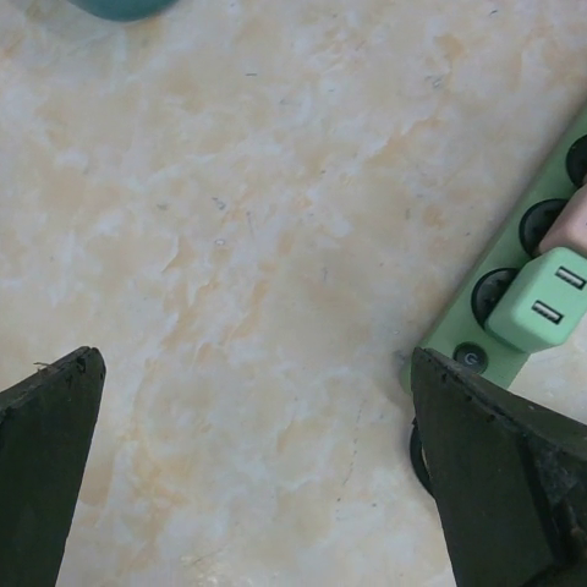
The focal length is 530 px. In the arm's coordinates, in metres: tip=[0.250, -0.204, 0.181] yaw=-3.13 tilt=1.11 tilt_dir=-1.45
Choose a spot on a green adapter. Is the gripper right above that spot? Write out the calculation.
Green adapter: at (546, 299)
Spot straight below the gripper: (316, 389)
Gap right in the picture ≈ 0.105 m
Gap up in the picture ≈ 0.034 m
Picture right, in the arm's axes = (cos(yaw), sin(yaw)) = (cos(-3.13), sin(-3.13)) = (-1.000, -0.012)
Picture up, in the arm's axes = (-sin(yaw), cos(yaw)) = (0.012, -1.000)
Move = gap right · picture right + gap up · picture up = 0.105 · (-1.000, -0.012) + 0.034 · (0.012, -1.000) = (-0.105, -0.035) m
Goal = tip + move = (0.250, -0.204) + (-0.105, -0.035) = (0.145, -0.239) m
Length of the move = √((-0.105)² + (-0.035)²) = 0.111 m
Lined up (within 0.02 m)? 0.111 ≥ 0.02, so no
